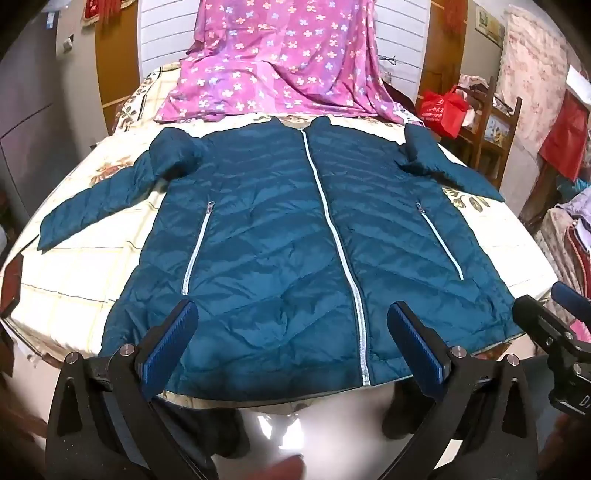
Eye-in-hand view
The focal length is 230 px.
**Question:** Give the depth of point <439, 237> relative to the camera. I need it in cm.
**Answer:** 31.2

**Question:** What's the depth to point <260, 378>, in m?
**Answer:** 0.164

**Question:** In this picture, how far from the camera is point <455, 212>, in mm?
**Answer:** 355

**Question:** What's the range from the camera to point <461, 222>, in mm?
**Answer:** 333

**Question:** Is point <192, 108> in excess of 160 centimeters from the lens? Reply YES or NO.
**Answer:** NO.

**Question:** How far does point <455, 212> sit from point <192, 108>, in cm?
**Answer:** 93.7

